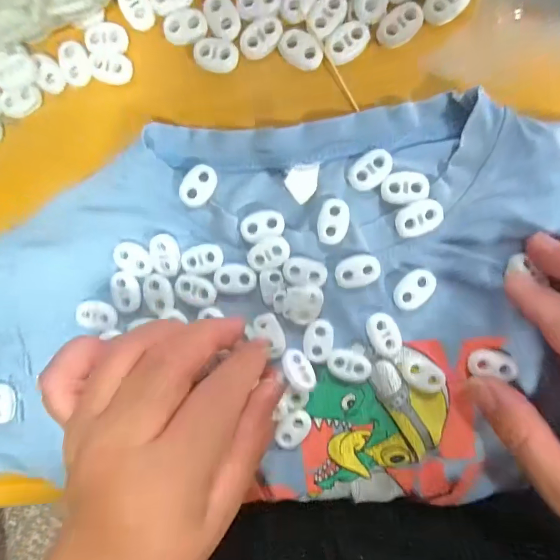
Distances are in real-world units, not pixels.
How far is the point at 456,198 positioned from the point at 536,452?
11.7cm

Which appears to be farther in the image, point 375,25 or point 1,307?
point 1,307

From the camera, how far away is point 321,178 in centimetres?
18.9

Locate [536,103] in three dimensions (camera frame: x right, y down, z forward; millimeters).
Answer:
(123, -85, 181)

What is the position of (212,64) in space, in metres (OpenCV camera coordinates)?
(-0.033, -0.106, 0.186)

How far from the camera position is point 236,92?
19.2 centimetres

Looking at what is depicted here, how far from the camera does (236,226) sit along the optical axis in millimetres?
193

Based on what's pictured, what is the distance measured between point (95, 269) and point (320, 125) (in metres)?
0.139

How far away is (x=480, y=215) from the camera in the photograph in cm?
18.1

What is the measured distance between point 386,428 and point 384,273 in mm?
81

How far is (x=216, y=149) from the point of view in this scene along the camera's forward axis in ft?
0.633

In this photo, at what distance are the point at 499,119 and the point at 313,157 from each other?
85mm

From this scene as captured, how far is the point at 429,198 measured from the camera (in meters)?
0.180

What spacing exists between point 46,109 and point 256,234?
0.132m

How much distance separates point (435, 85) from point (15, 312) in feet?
0.816

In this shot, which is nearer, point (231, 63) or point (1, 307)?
point (231, 63)

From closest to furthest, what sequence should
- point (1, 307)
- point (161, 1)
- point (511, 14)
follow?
1. point (511, 14)
2. point (161, 1)
3. point (1, 307)

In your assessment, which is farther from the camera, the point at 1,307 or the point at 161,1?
the point at 1,307

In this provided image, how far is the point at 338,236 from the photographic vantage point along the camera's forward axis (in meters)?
0.187

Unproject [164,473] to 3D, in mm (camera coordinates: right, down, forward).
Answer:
(-42, 70, 137)

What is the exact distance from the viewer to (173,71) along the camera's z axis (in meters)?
0.191

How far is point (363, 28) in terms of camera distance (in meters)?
0.178

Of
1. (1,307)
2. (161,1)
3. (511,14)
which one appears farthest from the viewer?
(1,307)
